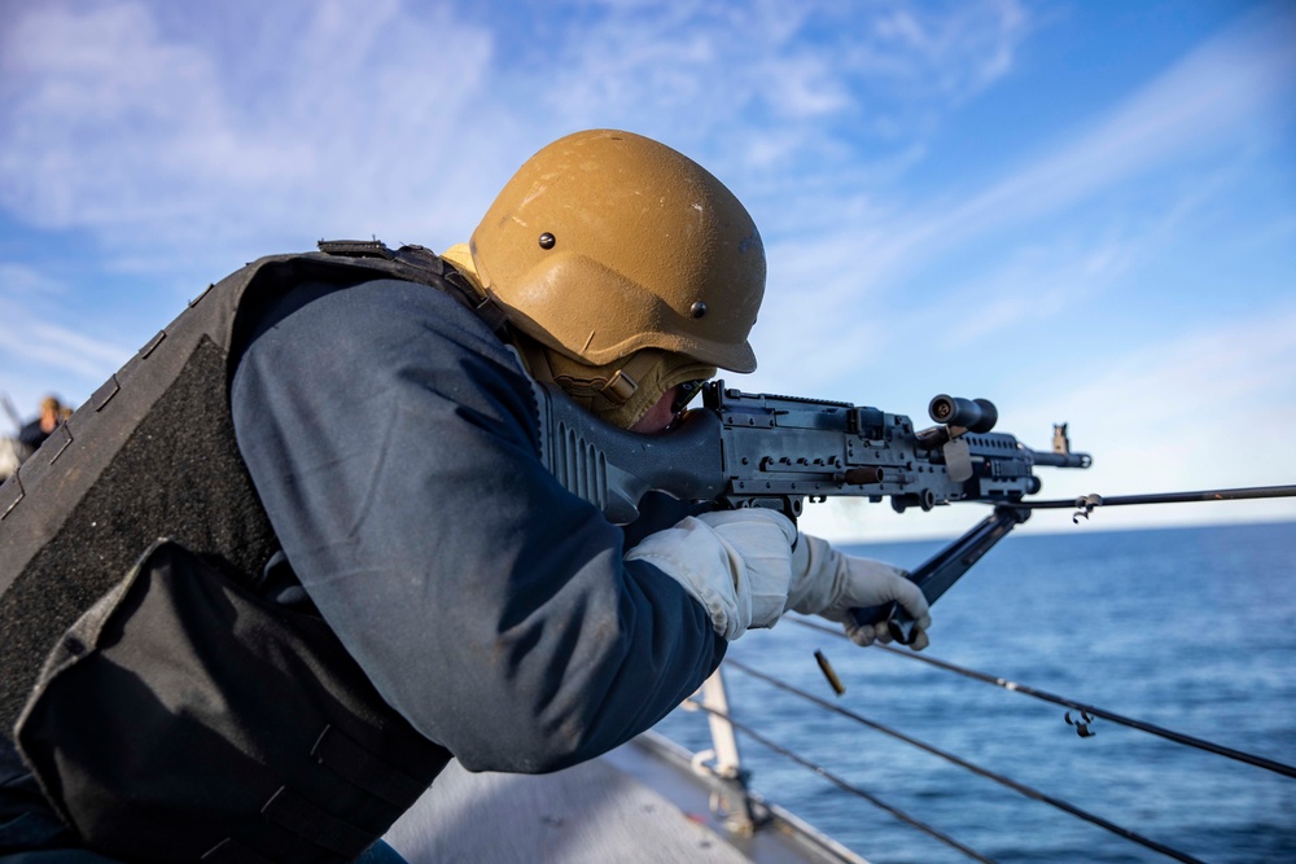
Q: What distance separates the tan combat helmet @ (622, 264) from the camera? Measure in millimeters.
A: 1016 mm
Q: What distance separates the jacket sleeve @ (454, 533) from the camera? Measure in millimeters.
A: 740 mm
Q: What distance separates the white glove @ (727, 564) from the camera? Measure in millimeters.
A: 986 mm
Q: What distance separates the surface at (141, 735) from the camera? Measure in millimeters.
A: 767 mm
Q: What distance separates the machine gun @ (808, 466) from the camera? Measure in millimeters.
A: 1616 mm
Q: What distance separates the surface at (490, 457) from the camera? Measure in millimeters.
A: 763 mm
